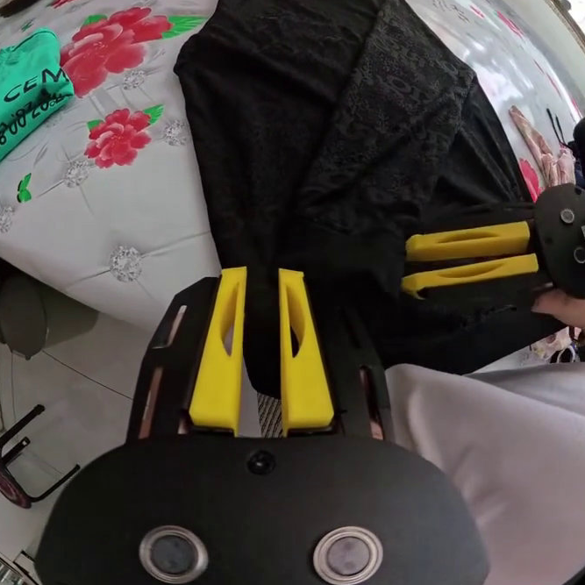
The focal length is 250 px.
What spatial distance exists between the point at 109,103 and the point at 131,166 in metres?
0.12

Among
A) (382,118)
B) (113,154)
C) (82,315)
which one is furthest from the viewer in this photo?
(82,315)

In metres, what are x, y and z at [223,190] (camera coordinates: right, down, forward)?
(-0.067, -0.099, 0.219)

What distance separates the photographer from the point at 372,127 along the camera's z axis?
256 mm

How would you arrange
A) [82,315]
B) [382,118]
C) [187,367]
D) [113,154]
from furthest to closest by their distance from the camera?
[82,315] > [382,118] > [113,154] > [187,367]

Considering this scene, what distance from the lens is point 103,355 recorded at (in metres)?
0.96

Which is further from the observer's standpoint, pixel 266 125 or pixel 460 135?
pixel 460 135

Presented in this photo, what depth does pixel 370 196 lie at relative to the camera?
0.26 m

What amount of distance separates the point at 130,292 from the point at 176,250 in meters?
0.07

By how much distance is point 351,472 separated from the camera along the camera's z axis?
0.160ft

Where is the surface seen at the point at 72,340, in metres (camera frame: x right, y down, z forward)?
(-1.108, 0.276, 0.923)

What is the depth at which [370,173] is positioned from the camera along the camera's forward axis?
0.850 ft

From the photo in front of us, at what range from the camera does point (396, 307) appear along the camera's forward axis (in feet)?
0.84

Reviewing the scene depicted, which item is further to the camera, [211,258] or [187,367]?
[211,258]

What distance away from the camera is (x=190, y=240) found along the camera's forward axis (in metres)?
0.22

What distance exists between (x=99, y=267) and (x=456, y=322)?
41.5 cm

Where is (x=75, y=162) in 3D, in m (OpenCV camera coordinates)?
(-0.248, -0.146, 0.186)

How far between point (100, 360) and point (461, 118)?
1536 mm

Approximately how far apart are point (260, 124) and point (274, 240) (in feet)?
0.44

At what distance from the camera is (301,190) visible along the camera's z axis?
237mm

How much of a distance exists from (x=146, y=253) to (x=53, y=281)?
0.14 meters

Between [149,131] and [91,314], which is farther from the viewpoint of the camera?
[91,314]

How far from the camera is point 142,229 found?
0.21 m
